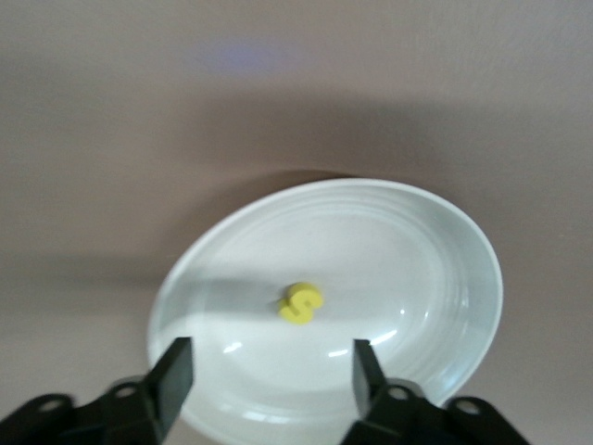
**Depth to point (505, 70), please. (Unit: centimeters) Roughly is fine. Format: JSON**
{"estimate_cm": 17}

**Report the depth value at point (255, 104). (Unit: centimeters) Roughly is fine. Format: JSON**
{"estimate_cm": 16}

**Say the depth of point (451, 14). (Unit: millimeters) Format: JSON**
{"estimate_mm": 158}

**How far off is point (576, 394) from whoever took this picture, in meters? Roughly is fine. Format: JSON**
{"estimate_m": 0.29}

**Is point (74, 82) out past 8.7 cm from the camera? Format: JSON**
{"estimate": true}

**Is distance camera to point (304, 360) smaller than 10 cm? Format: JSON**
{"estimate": false}

